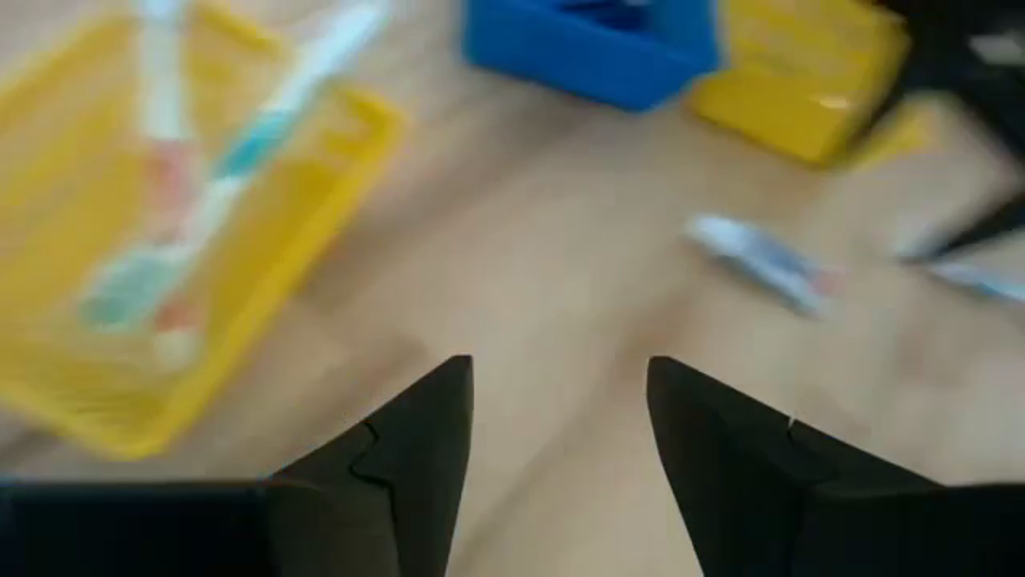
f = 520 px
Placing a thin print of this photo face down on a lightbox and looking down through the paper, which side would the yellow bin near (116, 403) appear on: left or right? right
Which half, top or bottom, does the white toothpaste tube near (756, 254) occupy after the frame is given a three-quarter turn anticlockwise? bottom
